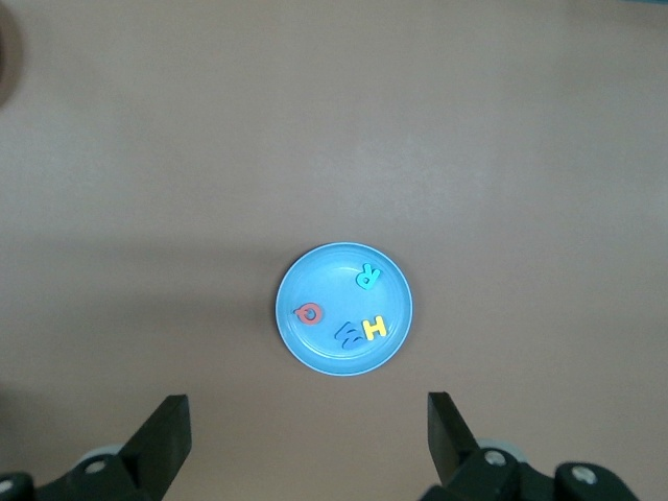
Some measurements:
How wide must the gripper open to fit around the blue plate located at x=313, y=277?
19.8 centimetres
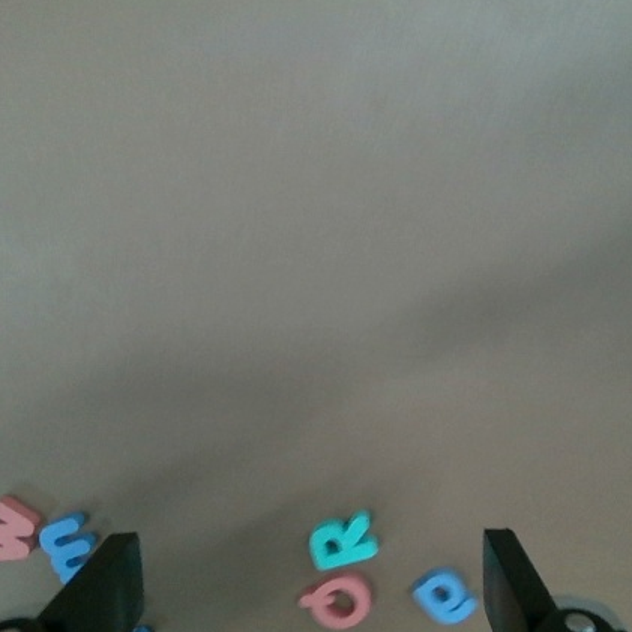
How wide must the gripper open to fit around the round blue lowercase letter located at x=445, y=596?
2.7 centimetres
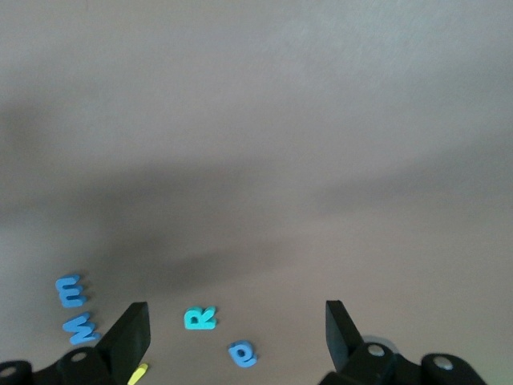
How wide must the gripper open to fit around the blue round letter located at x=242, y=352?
2.7 centimetres
